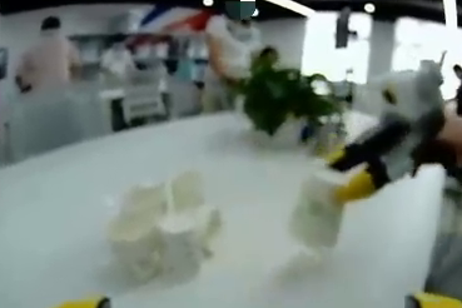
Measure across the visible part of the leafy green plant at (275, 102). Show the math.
True size ≈ 25.0 cm
Endpoints: (251, 123), (307, 76)
Apparent size = √((307 - 251)² + (123 - 76)²) = 73 px
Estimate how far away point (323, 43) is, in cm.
489.4
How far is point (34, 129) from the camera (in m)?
0.786
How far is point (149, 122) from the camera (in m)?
2.853
